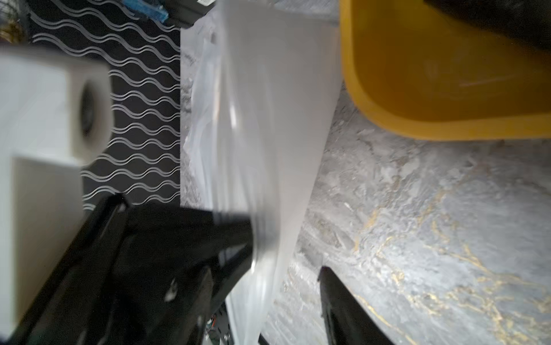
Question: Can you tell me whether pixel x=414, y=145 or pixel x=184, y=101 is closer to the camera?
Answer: Pixel x=414, y=145

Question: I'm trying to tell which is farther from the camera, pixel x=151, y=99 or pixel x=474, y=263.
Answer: Pixel x=151, y=99

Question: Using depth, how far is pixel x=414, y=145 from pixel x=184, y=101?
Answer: 52.7 cm

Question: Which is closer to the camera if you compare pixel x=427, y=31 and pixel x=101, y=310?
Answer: Pixel x=101, y=310

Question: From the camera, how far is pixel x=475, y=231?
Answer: 13.0 cm

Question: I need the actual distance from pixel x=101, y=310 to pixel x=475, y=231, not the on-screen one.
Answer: 21.2 cm

